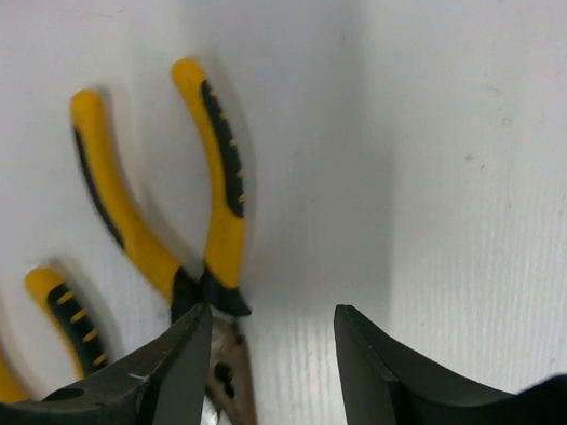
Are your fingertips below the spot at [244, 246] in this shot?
Yes.
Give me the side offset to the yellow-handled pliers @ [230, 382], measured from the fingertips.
From here, 17 mm left.
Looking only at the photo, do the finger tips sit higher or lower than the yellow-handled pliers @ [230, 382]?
The finger tips are higher in the photo.
